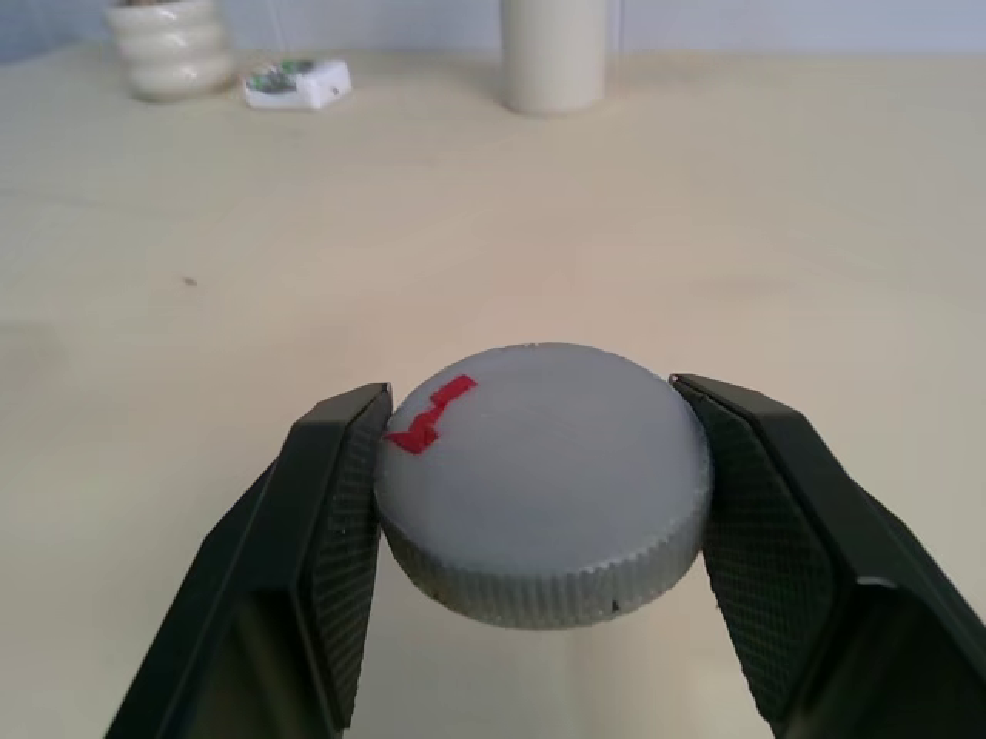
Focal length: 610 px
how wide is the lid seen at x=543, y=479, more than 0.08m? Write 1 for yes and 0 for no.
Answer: 0
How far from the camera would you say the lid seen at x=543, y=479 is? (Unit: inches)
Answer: 3.1
